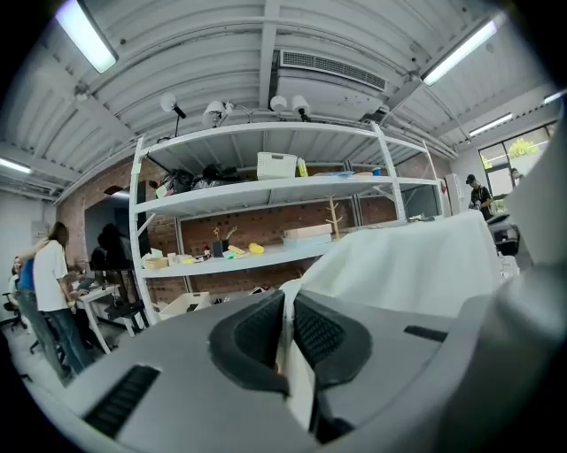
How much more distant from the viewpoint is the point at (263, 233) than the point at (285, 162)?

The point at (263, 233) is 0.582 meters farther back.

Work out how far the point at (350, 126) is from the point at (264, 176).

About 1.727 meters apart.

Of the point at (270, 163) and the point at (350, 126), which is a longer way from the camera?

I think the point at (350, 126).

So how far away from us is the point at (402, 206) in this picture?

Somewhere near 0.876 meters.

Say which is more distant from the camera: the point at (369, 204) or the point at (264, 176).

The point at (369, 204), I'd say.

